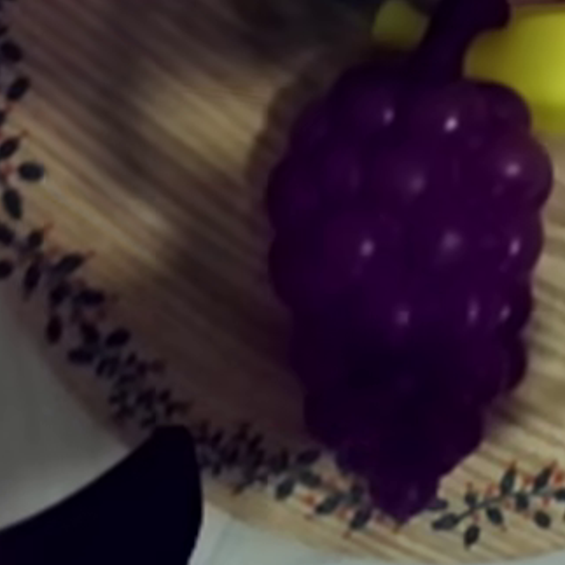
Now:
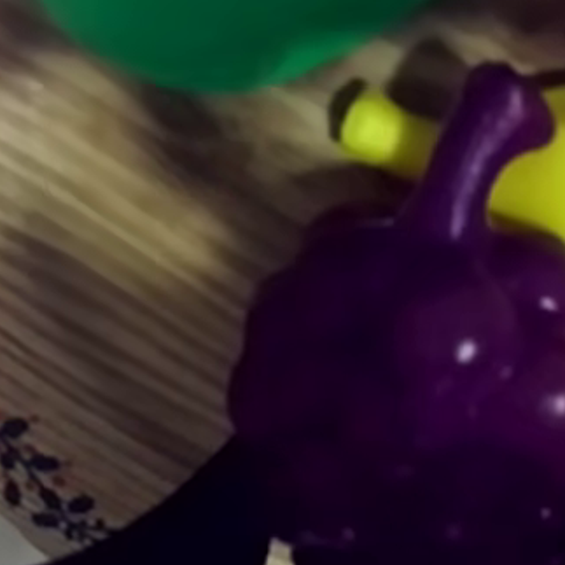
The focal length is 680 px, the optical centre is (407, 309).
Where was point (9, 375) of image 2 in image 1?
[76, 213]
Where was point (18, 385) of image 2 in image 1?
[82, 222]
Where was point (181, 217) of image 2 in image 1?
[245, 88]
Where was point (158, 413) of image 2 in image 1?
[202, 251]
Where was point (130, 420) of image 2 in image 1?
[177, 256]
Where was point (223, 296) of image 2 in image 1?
[270, 152]
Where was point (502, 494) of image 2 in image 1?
[498, 241]
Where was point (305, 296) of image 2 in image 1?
[362, 102]
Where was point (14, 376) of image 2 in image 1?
[81, 214]
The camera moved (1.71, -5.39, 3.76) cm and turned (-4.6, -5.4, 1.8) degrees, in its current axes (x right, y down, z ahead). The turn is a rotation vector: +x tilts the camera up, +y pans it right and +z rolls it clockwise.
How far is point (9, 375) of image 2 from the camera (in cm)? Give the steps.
Match in image 1: (76, 213)
Lens distortion: too large to triangulate
Estimated depth ≈ 14.0 cm
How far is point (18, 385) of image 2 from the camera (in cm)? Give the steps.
Match in image 1: (82, 222)
Lens distortion: too large to triangulate
Estimated depth ≈ 14.1 cm
